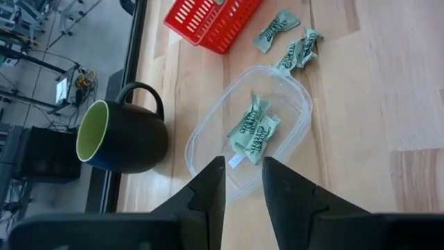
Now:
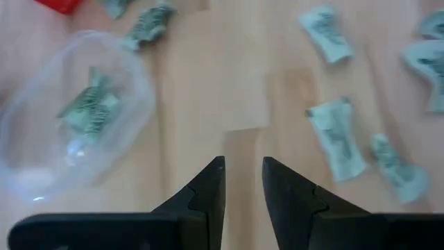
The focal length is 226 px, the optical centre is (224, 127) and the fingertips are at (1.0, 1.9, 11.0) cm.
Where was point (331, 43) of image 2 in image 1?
out of view
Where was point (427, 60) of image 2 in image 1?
out of view
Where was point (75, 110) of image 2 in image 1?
[239, 131]
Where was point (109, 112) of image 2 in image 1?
[266, 132]
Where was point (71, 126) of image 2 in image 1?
[235, 144]
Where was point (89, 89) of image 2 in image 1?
[250, 113]
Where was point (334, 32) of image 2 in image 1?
out of view
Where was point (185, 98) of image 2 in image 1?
[342, 118]
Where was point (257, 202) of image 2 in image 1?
out of view
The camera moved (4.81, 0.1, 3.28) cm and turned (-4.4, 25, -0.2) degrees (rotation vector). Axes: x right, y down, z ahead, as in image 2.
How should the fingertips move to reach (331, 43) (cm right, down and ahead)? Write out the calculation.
Same point in image 1: out of view, so can't triangulate
Depth: about 18.4 cm
Right of the camera: about 8.9 cm
Down from the camera: about -6.9 cm
Offset = (right, down, depth) - fingertips = (8.9, -6.9, 18.4) - (1.0, 1.9, 11.0) = (7.9, -8.8, 7.4) cm
Between the fingers? no
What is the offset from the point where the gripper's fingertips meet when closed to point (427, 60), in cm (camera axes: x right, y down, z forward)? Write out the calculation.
Same point in image 1: out of view, so can't triangulate
Depth: about 17.0 cm
Right of the camera: about 15.6 cm
Down from the camera: about -5.1 cm
Offset = (right, down, depth) - fingertips = (15.6, -5.1, 17.0) - (1.0, 1.9, 11.0) = (14.6, -7.0, 6.0) cm
Between the fingers? no
